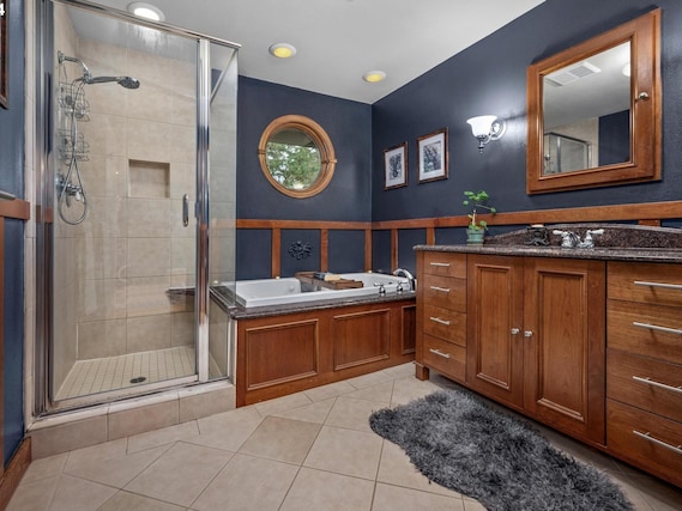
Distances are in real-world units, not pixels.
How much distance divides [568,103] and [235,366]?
258 cm

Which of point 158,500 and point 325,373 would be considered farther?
point 325,373

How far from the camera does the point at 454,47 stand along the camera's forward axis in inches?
107

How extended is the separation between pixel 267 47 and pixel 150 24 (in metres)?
1.02

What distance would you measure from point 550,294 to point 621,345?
0.33 metres

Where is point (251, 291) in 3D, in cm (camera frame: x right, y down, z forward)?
(-83, 33, 307)

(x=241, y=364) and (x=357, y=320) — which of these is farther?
(x=357, y=320)

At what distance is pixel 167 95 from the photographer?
243cm

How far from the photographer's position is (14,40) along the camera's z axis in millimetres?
1401

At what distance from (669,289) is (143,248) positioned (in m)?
2.90

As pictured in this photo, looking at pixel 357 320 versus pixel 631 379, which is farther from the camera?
pixel 357 320

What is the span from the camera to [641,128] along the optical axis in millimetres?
1764

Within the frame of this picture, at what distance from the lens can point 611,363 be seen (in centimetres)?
139

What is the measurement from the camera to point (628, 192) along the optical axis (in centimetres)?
184

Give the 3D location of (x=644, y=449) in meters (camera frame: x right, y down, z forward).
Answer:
(1.14, 0.73, 1.29)

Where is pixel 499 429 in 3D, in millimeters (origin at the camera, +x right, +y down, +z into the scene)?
(815, 897, 1750)

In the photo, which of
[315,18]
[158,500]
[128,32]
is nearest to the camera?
[158,500]

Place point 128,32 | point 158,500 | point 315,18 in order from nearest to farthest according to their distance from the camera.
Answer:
point 158,500 < point 128,32 < point 315,18

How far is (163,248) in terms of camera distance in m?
2.46

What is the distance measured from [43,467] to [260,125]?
2919 mm

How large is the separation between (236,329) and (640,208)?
230 centimetres

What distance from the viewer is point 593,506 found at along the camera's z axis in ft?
4.15

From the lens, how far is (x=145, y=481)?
139 cm
